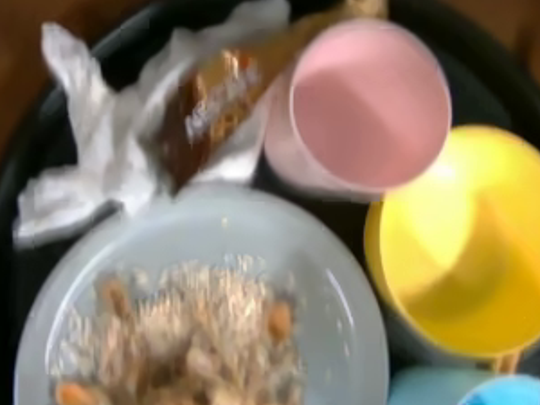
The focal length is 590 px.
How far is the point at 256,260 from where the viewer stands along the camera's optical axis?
315 millimetres

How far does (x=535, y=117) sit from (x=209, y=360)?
0.804ft

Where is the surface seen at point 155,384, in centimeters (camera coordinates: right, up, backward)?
(-5.6, -8.9, -28.8)

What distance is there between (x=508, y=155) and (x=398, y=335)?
117 millimetres

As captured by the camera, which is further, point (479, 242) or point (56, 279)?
point (479, 242)

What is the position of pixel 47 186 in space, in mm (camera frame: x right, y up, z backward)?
(-102, 7, -266)

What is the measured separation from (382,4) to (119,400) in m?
0.251

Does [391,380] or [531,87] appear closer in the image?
[391,380]

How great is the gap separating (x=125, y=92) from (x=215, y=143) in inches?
1.92

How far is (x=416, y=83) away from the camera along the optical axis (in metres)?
0.270

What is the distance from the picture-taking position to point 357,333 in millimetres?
328

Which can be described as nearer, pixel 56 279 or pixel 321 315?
pixel 56 279

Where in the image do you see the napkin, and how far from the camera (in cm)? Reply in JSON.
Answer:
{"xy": [92, 128], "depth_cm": 27.2}

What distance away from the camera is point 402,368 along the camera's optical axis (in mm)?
341

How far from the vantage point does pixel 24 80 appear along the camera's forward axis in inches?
11.66

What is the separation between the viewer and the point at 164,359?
29.2 centimetres

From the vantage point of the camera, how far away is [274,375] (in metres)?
0.307

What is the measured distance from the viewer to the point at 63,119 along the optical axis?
294 millimetres
